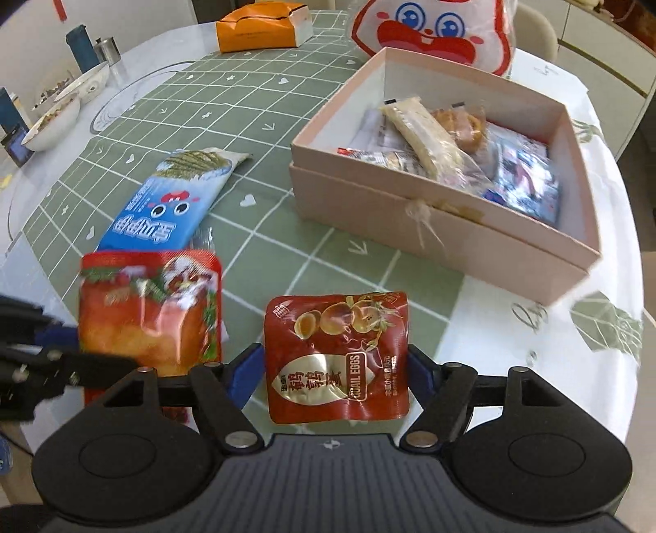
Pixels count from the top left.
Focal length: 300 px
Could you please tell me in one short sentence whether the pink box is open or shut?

The pink box is open.

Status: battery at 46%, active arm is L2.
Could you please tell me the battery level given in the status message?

46%

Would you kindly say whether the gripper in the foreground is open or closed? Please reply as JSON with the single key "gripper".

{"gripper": "open"}

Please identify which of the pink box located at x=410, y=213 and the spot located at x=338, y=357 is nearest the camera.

The spot located at x=338, y=357

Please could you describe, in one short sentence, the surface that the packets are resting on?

The packets are on a table with a green and white checked covering.

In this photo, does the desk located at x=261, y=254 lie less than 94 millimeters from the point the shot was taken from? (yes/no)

No

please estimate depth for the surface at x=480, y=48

260 millimeters

